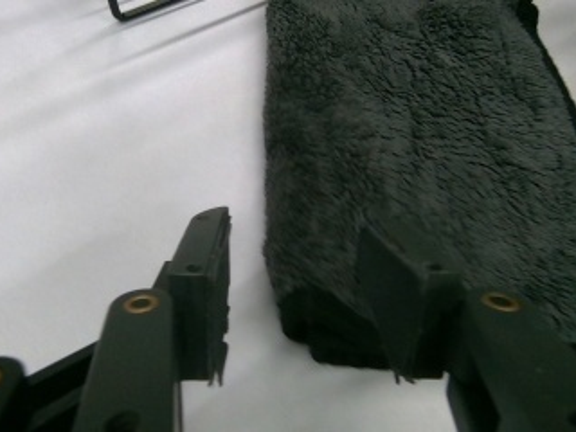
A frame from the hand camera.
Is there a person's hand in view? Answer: No, none is visible.
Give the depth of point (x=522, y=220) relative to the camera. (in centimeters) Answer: 16.0 cm.
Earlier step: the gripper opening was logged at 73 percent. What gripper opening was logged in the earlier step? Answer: The gripper opening was logged at 73 percent.
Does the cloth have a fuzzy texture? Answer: Yes, its surface looks fuzzy.
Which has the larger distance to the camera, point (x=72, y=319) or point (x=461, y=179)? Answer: Point (x=461, y=179).
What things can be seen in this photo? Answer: A dark fuzzy cloth, a pale surface, two dark gripper fingers and part of a thin black object at the top edge are in view.
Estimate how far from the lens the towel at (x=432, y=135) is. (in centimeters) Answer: 17.5 cm.
